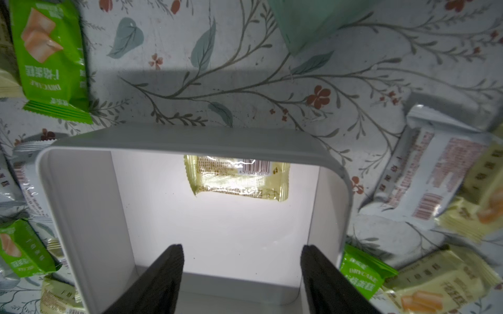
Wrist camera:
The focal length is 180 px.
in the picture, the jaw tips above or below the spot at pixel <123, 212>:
below
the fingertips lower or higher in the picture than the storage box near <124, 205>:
lower
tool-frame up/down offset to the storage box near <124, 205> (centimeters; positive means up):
-3.5
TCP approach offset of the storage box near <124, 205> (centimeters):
7.4
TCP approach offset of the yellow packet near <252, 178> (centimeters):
5.2
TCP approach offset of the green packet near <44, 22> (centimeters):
8.8
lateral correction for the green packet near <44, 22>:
left
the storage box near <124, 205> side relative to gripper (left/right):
left
